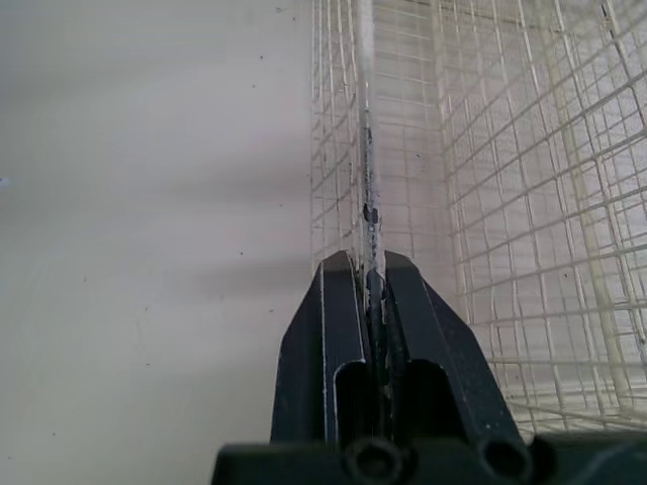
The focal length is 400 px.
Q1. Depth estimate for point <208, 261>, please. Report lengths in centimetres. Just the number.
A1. 17.2

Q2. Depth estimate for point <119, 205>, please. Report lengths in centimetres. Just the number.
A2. 16.8

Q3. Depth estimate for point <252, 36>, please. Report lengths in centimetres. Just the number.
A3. 20.6

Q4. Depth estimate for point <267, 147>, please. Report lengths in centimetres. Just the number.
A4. 19.3

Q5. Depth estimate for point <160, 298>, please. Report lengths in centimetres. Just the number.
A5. 16.3

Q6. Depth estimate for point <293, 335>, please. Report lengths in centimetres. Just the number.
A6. 6.6

